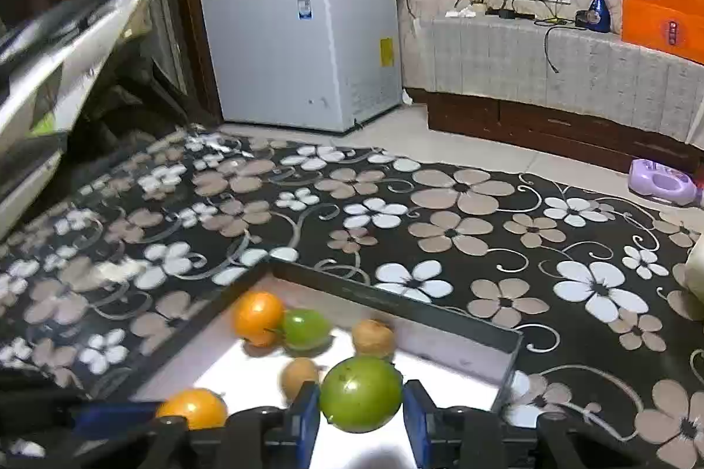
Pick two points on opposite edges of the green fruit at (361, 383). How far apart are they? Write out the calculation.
Physical size ~ 2.7 cm
Endpoints: (358, 433), (364, 355)
Size in pixels = sqrt((364 - 358)**2 + (433 - 355)**2) = 78 px
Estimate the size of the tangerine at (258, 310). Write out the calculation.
Physical size ~ 3.3 cm
Endpoints: (250, 343), (264, 291)
Size in pixels = sqrt((264 - 250)**2 + (343 - 291)**2) = 54 px
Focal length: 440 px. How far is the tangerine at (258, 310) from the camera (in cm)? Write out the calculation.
Depth = focal length * physical size / size in pixels = 440 * 3.3 / 54 = 26.9 cm
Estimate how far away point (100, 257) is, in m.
0.395
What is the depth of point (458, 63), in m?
1.546
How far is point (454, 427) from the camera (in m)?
0.100
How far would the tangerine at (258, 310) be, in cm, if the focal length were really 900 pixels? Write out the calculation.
Depth = focal length * physical size / size in pixels = 900 * 3.3 / 54 = 55.0 cm
